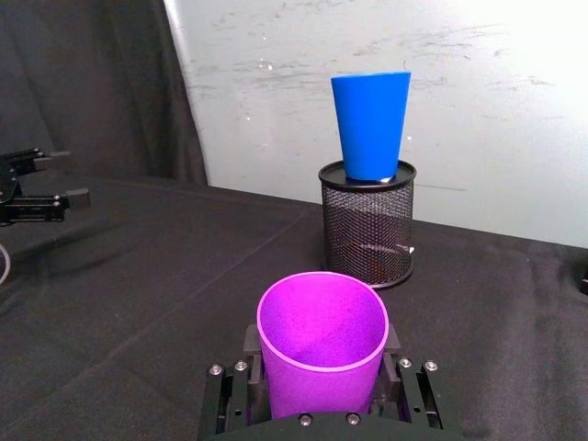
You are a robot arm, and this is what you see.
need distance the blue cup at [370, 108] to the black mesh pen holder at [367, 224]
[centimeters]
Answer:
9.2 centimeters
